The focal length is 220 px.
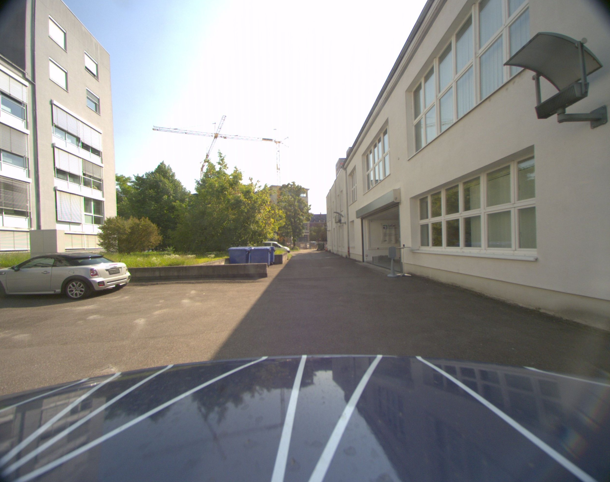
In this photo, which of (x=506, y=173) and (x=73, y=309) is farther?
(x=73, y=309)

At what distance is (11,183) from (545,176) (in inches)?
927

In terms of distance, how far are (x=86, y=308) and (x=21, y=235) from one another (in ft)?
44.9

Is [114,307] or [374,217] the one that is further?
[374,217]

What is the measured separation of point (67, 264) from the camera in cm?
670

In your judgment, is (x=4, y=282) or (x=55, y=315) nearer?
(x=55, y=315)

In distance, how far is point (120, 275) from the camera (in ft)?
25.4

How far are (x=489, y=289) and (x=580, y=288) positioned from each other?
1.79 m

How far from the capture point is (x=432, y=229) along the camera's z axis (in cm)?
972

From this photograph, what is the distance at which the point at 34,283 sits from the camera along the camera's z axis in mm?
6480

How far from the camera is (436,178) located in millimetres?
7042

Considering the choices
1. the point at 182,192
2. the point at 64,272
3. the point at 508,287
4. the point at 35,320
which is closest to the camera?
the point at 508,287

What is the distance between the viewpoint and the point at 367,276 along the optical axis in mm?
10432

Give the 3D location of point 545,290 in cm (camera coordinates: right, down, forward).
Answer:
(430, 89, 396)

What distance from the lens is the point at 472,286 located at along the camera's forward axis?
5765mm

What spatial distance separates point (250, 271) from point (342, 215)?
44.6ft

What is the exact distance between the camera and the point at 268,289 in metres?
7.94

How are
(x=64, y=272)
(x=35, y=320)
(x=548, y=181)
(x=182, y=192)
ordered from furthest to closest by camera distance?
(x=182, y=192) > (x=64, y=272) > (x=35, y=320) > (x=548, y=181)

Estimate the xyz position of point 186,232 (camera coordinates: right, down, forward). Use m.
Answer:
(-9.22, -0.63, 17.27)

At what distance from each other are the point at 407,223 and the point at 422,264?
74.1 inches

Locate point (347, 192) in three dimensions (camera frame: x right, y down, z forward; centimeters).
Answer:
(389, -447, 2047)

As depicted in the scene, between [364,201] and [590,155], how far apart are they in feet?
39.1

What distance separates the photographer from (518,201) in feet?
15.7
